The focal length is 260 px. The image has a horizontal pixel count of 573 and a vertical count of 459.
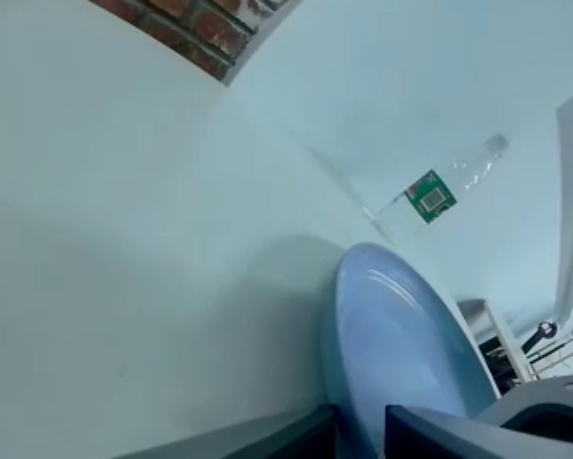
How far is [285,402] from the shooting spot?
10.7 cm

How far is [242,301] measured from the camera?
136 mm

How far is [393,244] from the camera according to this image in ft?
1.275

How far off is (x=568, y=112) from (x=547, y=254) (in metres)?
1.033

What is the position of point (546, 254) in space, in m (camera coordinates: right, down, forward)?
(1.501, 0.076, 1.066)

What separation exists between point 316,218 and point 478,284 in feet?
4.646

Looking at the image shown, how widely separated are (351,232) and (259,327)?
0.657 feet

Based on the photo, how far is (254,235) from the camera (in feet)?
0.595

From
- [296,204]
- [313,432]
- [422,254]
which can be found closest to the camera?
[313,432]

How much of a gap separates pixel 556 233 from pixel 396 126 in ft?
4.443

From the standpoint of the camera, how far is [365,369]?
0.439ft

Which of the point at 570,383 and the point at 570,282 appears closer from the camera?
the point at 570,383

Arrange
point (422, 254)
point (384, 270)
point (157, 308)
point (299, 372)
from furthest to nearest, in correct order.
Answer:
point (422, 254) → point (384, 270) → point (299, 372) → point (157, 308)

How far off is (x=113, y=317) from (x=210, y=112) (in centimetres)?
22.3

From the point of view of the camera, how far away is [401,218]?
36.1 centimetres

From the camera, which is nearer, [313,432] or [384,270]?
[313,432]

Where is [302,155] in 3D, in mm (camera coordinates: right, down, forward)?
(20, -100, 361)

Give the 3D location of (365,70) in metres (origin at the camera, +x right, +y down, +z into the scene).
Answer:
(0.094, -0.219, 0.330)

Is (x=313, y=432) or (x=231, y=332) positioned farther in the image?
(x=231, y=332)

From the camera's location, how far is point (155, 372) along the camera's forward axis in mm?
85

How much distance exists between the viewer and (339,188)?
380 millimetres

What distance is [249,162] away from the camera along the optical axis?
9.65 inches

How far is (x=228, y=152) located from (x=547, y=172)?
43.24 inches
